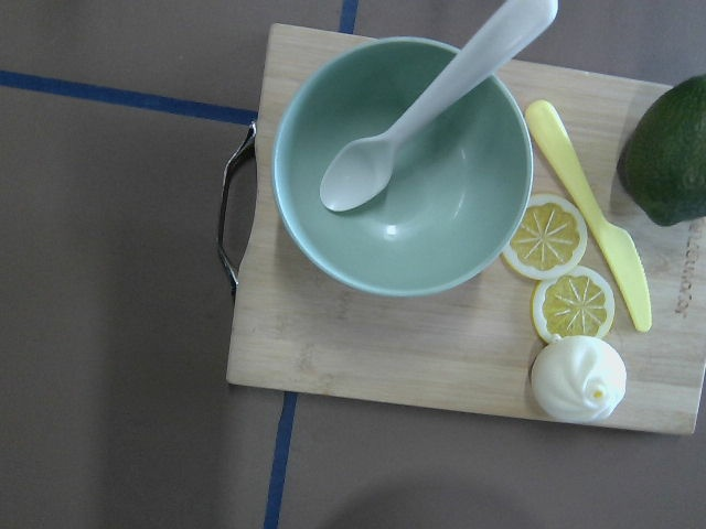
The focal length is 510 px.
Find out if the spot at pixel (271, 299) is farther than 63cm from the camera
Format: JSON Answer: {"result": false}
Please tell me the depth of the spot at pixel (160, 177) as seen from the camera. [centimetres] Format: JSON Answer: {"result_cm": 33.9}
Judging from the image, how far is the spot at pixel (666, 257) from the spot at pixel (110, 484), in centimetres? Format: JSON Answer: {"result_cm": 41.5}
Estimate, in the real 3D scene, the distance from the spot at pixel (92, 173) to the spot at pixel (271, 299). [centimetres] Format: JSON Answer: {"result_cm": 14.5}
The spot at pixel (666, 257) closer than 22cm to the lens? Format: JSON Answer: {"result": false}
What's the depth of the spot at pixel (451, 114) in this frame, in centimetres? Format: JSON Answer: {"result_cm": 30.0}
How far back from the lens is the spot at pixel (110, 484), in centimetres? Format: JSON Answer: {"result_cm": 35.0}
